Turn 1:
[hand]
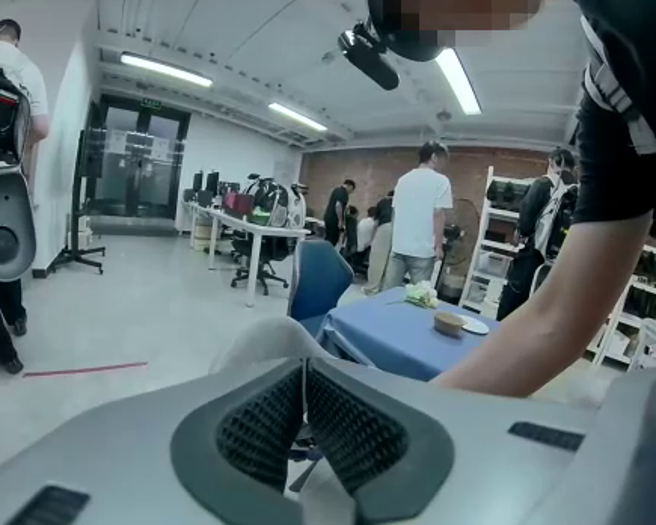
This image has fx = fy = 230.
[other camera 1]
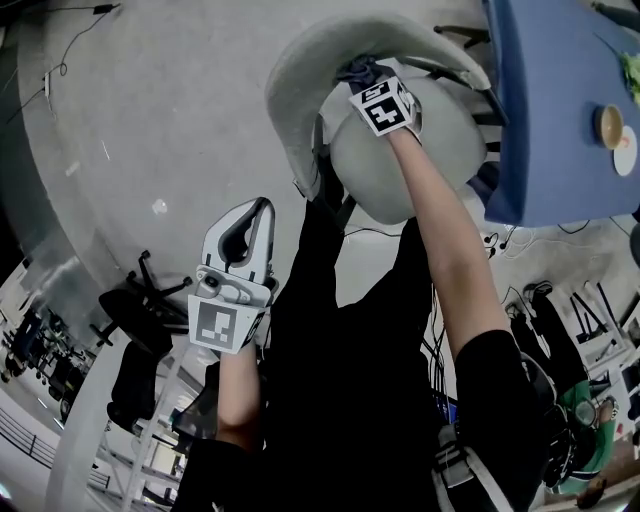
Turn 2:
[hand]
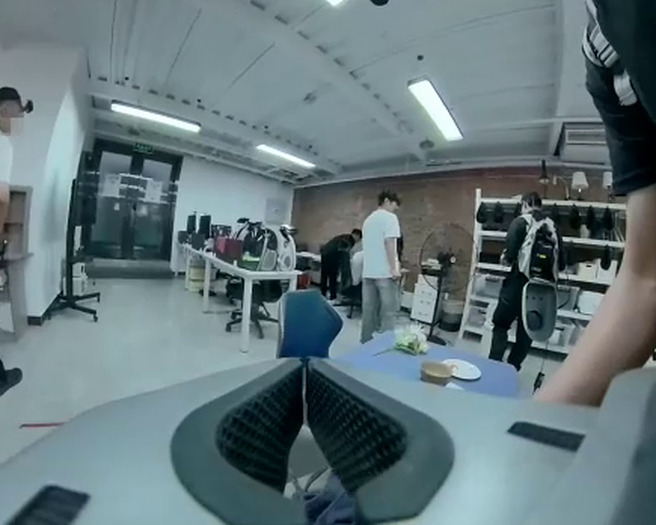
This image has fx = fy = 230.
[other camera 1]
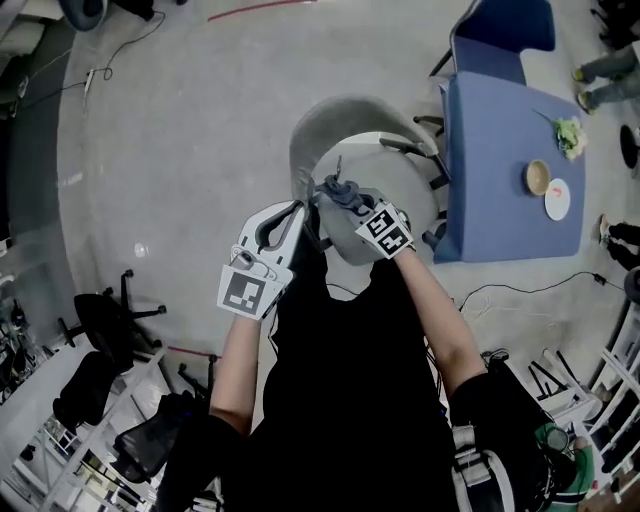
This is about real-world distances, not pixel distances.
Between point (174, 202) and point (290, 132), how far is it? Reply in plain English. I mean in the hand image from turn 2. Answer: Around 303 centimetres, point to point.
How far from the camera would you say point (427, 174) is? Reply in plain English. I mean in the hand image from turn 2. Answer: It's roughly 405 centimetres from the lens.
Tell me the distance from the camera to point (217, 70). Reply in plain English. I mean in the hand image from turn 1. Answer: Estimated at 250 centimetres.
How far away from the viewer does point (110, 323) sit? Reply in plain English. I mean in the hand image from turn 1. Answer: Roughly 125 centimetres from the viewpoint.
